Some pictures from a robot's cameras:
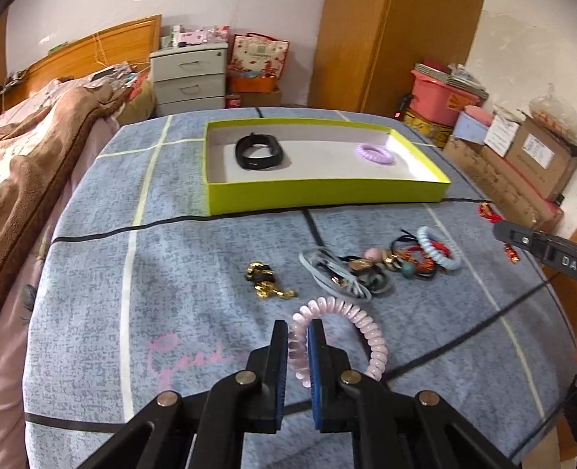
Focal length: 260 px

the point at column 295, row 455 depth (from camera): 10cm
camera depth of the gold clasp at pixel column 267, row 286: 17cm
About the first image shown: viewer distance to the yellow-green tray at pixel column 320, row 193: 23cm
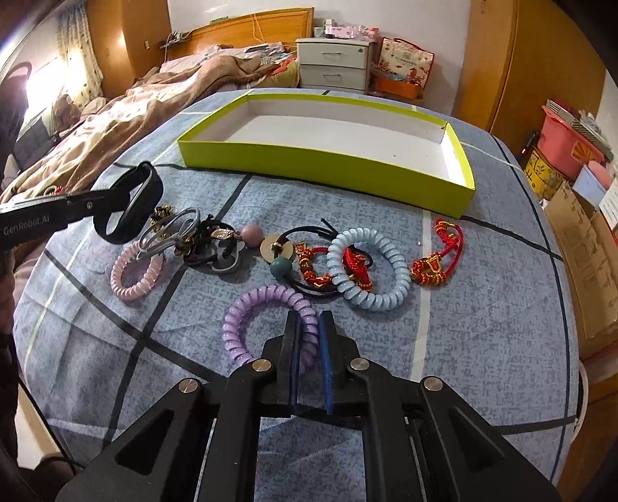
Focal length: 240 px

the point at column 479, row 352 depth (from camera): 11cm
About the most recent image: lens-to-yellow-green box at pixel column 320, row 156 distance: 17cm
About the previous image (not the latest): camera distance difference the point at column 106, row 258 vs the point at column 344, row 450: 7cm
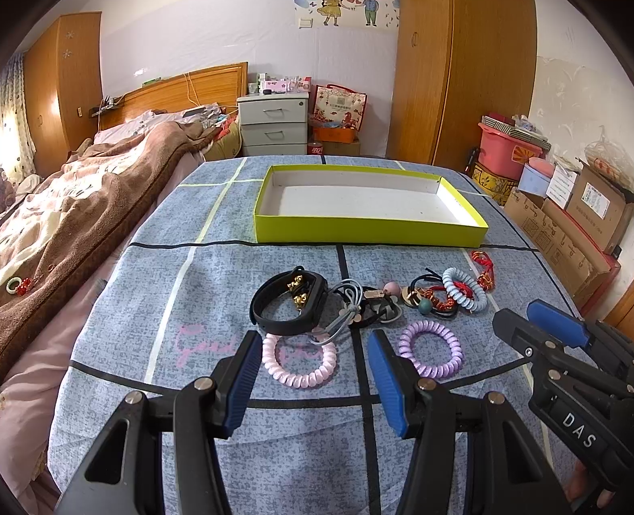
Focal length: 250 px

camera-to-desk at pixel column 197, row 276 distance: 22cm
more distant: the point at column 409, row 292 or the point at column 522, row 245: the point at column 522, row 245
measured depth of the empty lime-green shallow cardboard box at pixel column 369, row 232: 25cm
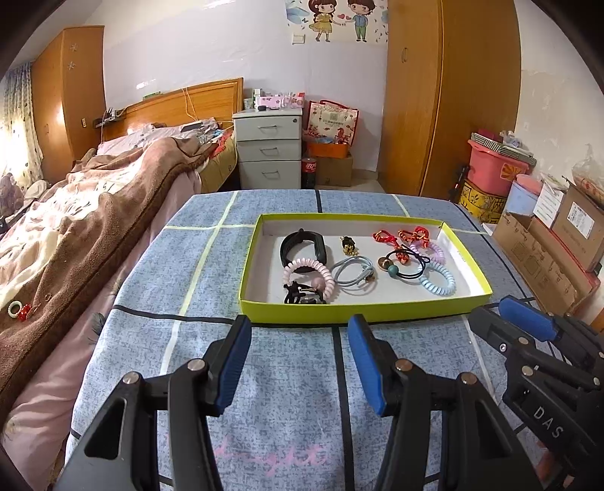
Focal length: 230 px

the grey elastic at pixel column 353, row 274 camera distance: 26cm
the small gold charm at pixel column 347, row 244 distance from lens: 29cm
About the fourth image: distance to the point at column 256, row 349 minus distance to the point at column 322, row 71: -107cm
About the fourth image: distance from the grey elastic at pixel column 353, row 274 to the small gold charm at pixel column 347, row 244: 4cm
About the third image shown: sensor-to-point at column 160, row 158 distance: 62cm
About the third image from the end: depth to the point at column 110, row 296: 13cm
